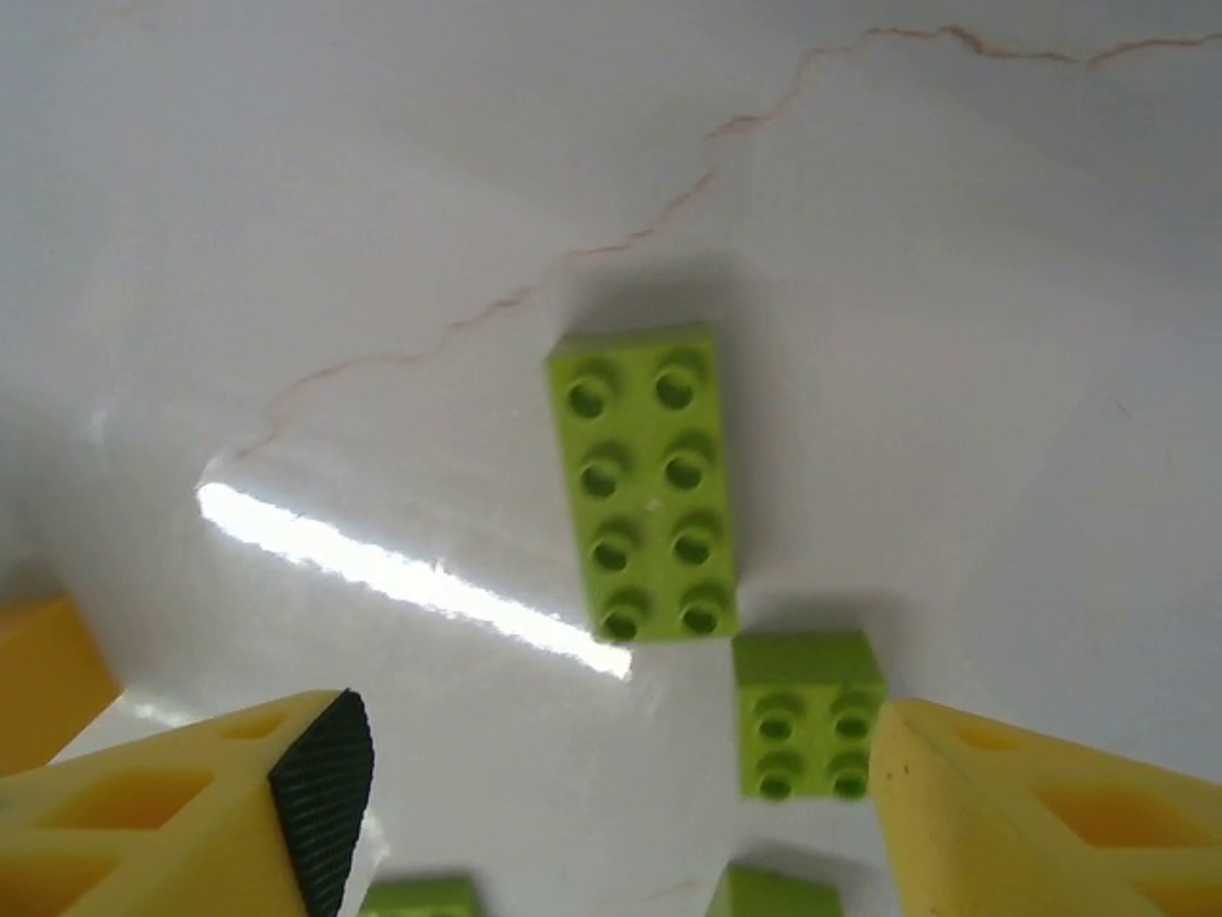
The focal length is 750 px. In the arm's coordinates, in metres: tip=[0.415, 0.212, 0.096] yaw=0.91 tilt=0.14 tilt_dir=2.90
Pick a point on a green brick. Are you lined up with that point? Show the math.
Green brick: pixel (634, 396)
Going straight down, the gripper lands at: (633, 529)
Gap right in the picture ≈ 0.001 m
Gap up in the picture ≈ 0.027 m
Picture right, in the arm's axes = (cos(yaw), sin(yaw)) = (cos(0.91), sin(0.91)) = (0.614, 0.790)
Picture up, in the arm's axes = (-sin(yaw), cos(yaw)) = (-0.790, 0.614)
Move = gap right × picture right + gap up × picture up = 0.001 × (0.614, 0.790) + 0.027 × (-0.790, 0.614) = (-0.021, 0.017) m
Goal = tip + move = (0.415, 0.212) + (-0.021, 0.017) = (0.394, 0.229) m
Distance to move = √((-0.021)² + 0.017²) = 0.027 m
Lined up (within 0.02 m)? 0.027 ≥ 0.02, so no
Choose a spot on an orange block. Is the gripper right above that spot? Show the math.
Orange block: pixel (58, 682)
Going straight down, the gripper lands at: (633, 529)
Gap right in the picture ≈ -0.143 m
Gap up in the picture ≈ -0.051 m
Picture right, in the arm's axes = (cos(yaw), sin(yaw)) = (cos(0.91), sin(0.91)) = (0.614, 0.790)
Picture up, in the arm's axes = (-sin(yaw), cos(yaw)) = (-0.790, 0.614)
Move = gap right × picture right + gap up × picture up = -0.143 × (0.614, 0.790) + (-0.051) × (-0.790, 0.614) = (-0.048, -0.144) m
Goal = tip + move = (0.415, 0.212) + (-0.048, -0.144) = (0.367, 0.068) m
Distance to move = √((-0.048)² + (-0.144)²) = 0.152 m
Lined up (within 0.02 m)? 0.152 ≥ 0.02, so no
